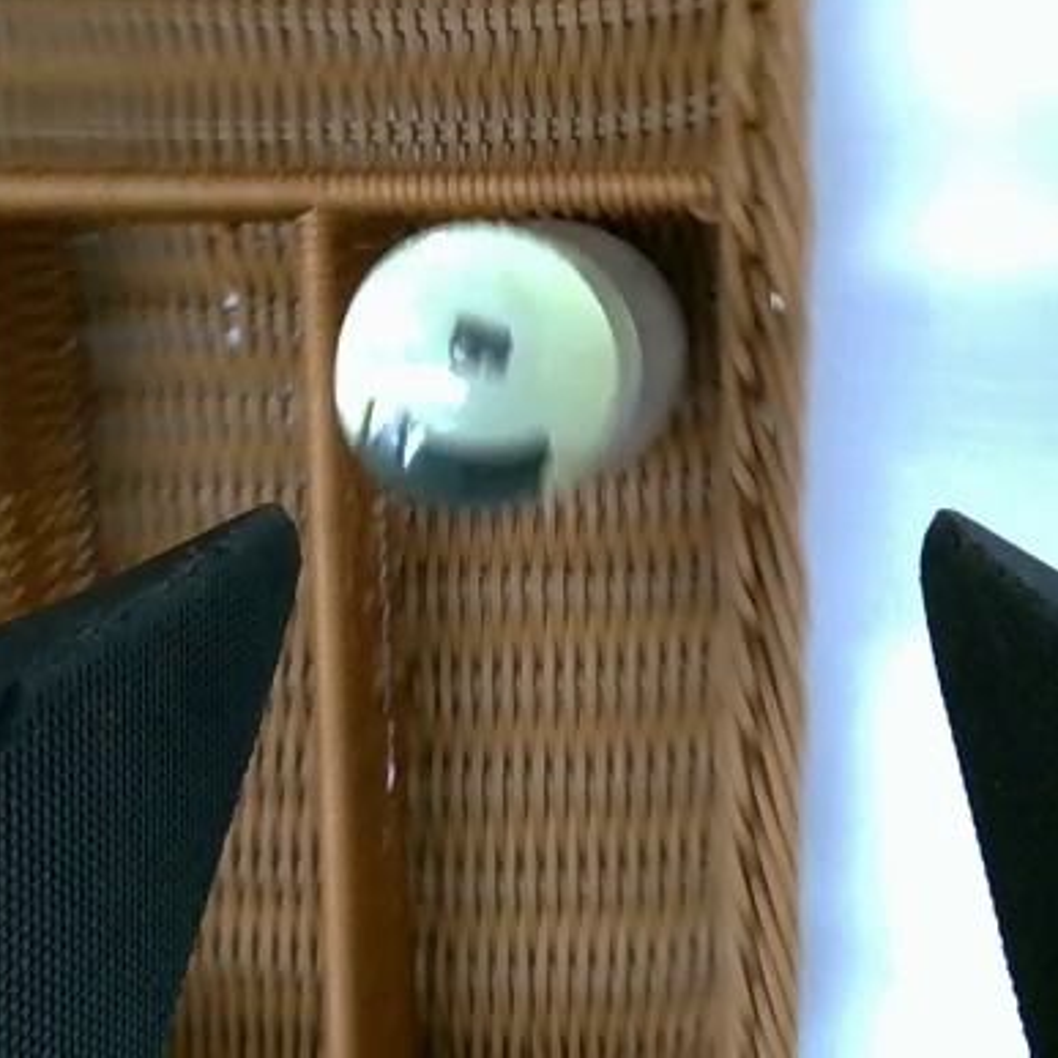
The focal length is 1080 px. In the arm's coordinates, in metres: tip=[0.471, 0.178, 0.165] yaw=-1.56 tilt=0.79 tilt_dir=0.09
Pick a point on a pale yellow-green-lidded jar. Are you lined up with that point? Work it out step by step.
Pale yellow-green-lidded jar: at (509, 354)
Going straight down, the gripper lands at: (669, 426)
Gap right in the picture ≈ -0.019 m
Gap up in the picture ≈ 0.023 m
Picture right, in the arm's axes = (cos(yaw), sin(yaw)) = (cos(-1.56), sin(-1.56)) = (0.011, -1.000)
Picture up, in the arm's axes = (-sin(yaw), cos(yaw)) = (1.000, 0.011)
Move = gap right * picture right + gap up * picture up = -0.019 * (0.011, -1.000) + 0.023 * (1.000, 0.011) = (0.023, 0.019) m
Target = tip + move = (0.471, 0.178) + (0.023, 0.019) = (0.494, 0.197) m
Length of the move = sqrt(0.023^2 + 0.019^2) = 0.030 m
Lined up (within 0.02 m)? 0.030 >= 0.02, so no
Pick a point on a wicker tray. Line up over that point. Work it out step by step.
Wicker tray: at (135, 34)
Going straight down, the gripper lands at: (669, 426)
Gap right in the picture ≈ -0.139 m
Gap up in the picture ≈ 0.102 m
Picture right, in the arm's axes = (cos(yaw), sin(yaw)) = (cos(-1.56), sin(-1.56)) = (0.011, -1.000)
Picture up, in the arm's axes = (-sin(yaw), cos(yaw)) = (1.000, 0.011)
Move = gap right * picture right + gap up * picture up = -0.139 * (0.011, -1.000) + 0.102 * (1.000, 0.011) = (0.100, 0.140) m
Target = tip + move = (0.471, 0.178) + (0.100, 0.140) = (0.571, 0.318) m
Length of the move = sqrt(0.100^2 + 0.140^2) = 0.172 m
Lined up already (within 0.02 m)? 0.172 >= 0.02, so no
